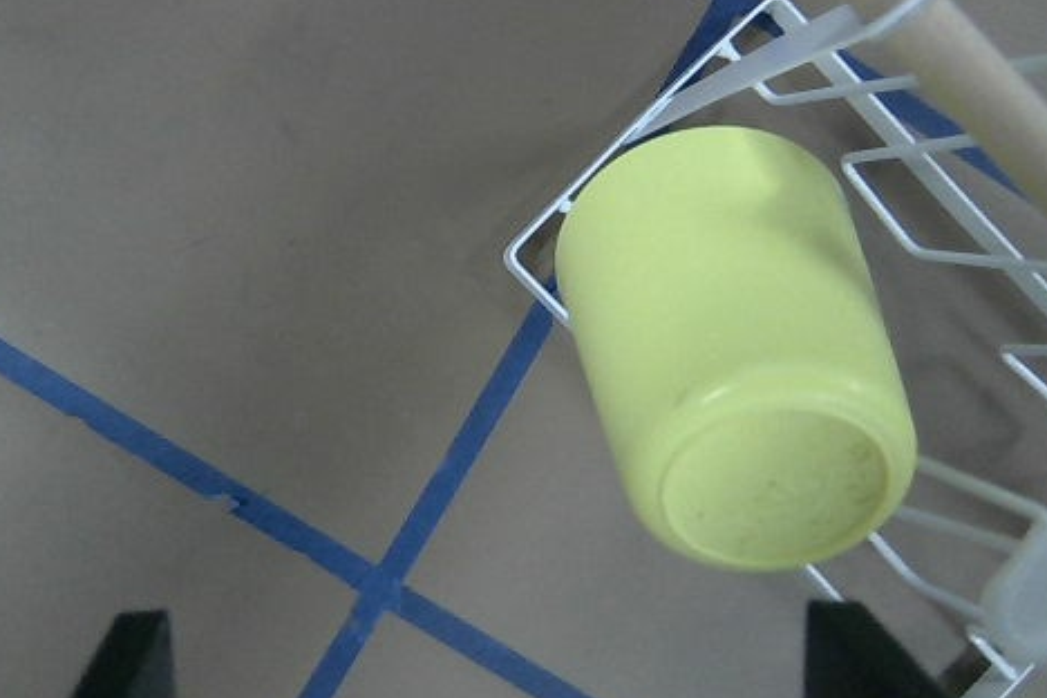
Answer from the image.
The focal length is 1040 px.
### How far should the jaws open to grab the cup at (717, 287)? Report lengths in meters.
0.06 m

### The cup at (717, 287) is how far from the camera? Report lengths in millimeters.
217 mm

